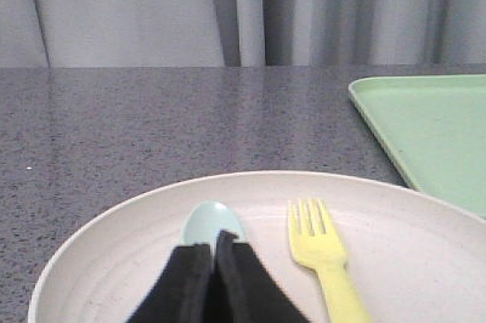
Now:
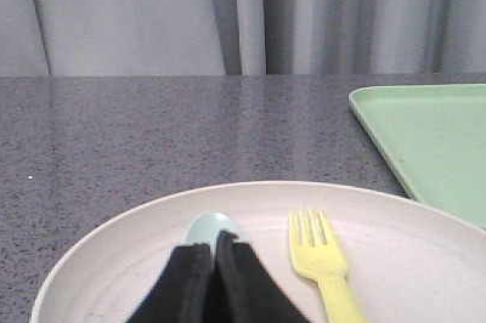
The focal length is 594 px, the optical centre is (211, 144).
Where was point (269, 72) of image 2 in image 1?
[268, 63]
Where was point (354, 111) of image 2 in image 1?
[353, 101]
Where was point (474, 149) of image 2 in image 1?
[474, 140]
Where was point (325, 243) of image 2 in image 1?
[324, 232]
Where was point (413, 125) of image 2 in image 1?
[413, 116]
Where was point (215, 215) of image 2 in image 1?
[214, 205]
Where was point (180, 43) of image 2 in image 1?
[179, 34]
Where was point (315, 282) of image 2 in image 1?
[314, 270]
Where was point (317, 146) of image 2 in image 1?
[317, 137]
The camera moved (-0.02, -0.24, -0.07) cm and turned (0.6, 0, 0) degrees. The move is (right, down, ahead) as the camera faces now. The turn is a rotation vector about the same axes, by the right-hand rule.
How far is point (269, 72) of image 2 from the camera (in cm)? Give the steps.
Match in image 1: (268, 63)
Lens distortion: small
With the camera's turn undone = (268, 63) rotated by (-0.6, 0, 0) degrees = (268, 69)
Disparity in y = 69 − 72 = -3 px, too small to triangulate
Depth ≈ 67.5 cm
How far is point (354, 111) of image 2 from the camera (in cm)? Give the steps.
Match in image 1: (353, 101)
Lens distortion: small
With the camera's turn undone = (353, 101) rotated by (-0.6, 0, 0) degrees = (353, 107)
Disparity in y = 107 − 111 = -4 px, too small to triangulate
Depth ≈ 50.4 cm
